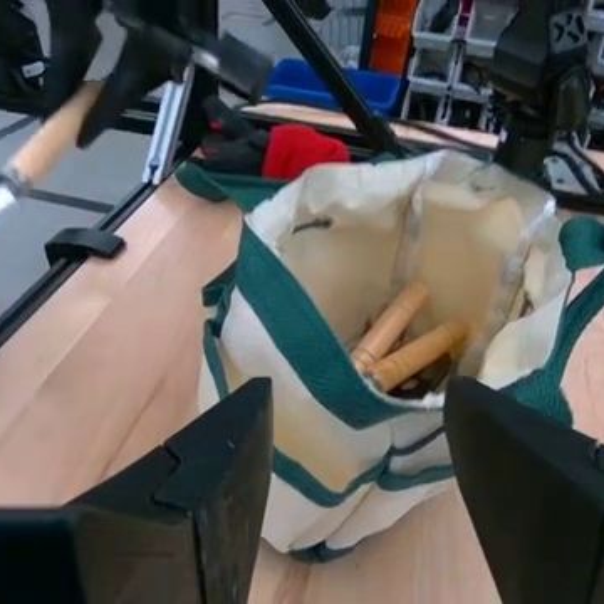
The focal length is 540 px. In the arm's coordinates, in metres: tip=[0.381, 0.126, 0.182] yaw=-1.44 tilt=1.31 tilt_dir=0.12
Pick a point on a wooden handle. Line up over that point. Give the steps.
Wooden handle: pixel (51, 143)
Spot straight below the gripper: below the picture
Gap right in the picture ≈ -0.150 m
Gap up in the picture ≈ 0.217 m
Picture right, in the arm's axes = (cos(yaw), sin(yaw)) = (cos(-1.44), sin(-1.44)) = (0.130, -0.991)
Picture up, in the arm's axes = (-sin(yaw), cos(yaw)) = (0.991, 0.130)
Move = gap right * picture right + gap up * picture up = -0.150 * (0.130, -0.991) + 0.217 * (0.991, 0.130) = (0.196, 0.177) m
Target = tip + move = (0.381, 0.126) + (0.196, 0.177) = (0.577, 0.303) m
Length of the move = sqrt(0.196^2 + 0.177^2) = 0.264 m
Already lined up (within 0.02 m)? 0.264 >= 0.02, so no
